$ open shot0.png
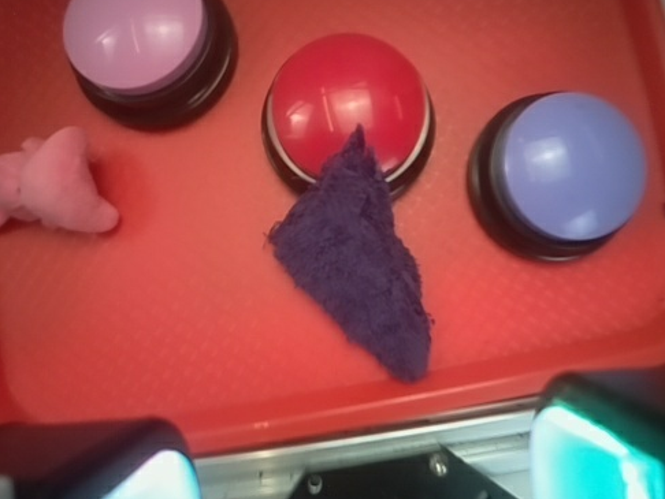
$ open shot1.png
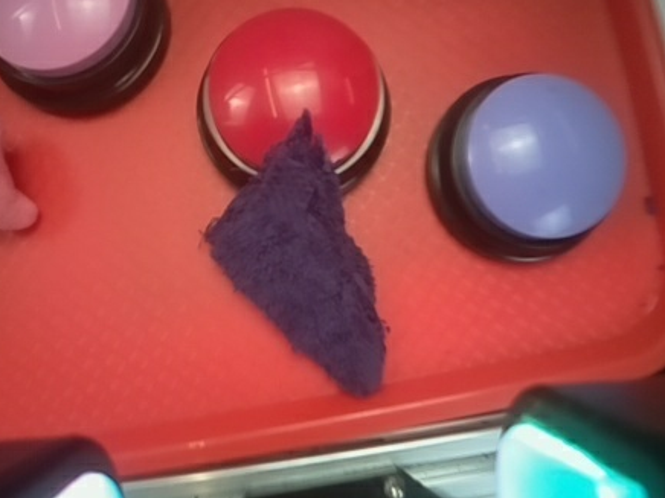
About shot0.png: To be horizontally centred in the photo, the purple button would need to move left.
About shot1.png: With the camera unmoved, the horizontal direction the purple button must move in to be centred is left.
